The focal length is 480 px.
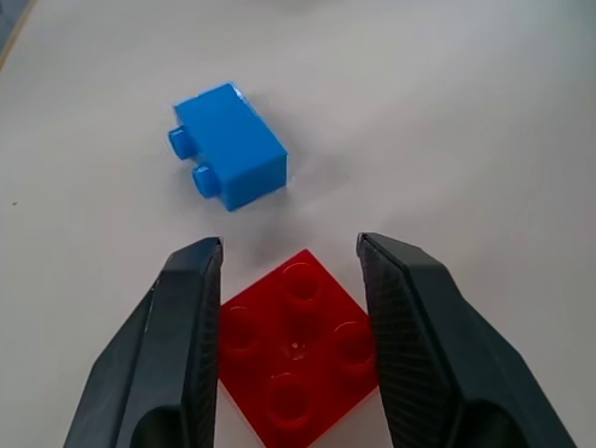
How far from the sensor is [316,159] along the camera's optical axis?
14.0 centimetres

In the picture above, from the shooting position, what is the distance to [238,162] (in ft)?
0.401

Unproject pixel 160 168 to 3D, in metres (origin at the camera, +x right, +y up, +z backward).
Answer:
(-0.040, 0.016, -0.137)

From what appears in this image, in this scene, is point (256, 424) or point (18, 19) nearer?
point (256, 424)

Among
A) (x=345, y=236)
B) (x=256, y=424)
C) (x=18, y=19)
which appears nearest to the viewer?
(x=256, y=424)

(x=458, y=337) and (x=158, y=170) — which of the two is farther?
(x=158, y=170)

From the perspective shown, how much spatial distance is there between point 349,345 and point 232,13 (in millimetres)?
134

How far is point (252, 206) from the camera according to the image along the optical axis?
0.433 feet

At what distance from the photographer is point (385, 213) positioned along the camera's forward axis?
0.428 feet

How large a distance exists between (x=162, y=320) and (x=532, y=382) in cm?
5.0

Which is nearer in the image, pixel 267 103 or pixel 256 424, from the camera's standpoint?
pixel 256 424

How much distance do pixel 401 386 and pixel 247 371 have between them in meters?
0.032

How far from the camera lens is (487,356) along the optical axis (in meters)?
0.065

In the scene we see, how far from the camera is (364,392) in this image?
94mm

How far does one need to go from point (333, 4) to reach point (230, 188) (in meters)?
0.098

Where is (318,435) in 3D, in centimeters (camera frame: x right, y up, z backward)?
(0.4, -3.9, -9.0)

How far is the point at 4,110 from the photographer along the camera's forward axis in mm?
149

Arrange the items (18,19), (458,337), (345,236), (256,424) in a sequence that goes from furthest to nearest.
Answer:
(18,19)
(345,236)
(256,424)
(458,337)

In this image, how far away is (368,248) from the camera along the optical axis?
0.091 meters

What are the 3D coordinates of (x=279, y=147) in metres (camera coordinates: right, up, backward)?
(-0.005, 0.020, -0.125)

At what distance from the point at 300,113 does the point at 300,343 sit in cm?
7.8

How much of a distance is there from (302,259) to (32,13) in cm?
15.0

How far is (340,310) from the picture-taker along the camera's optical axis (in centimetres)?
10.2
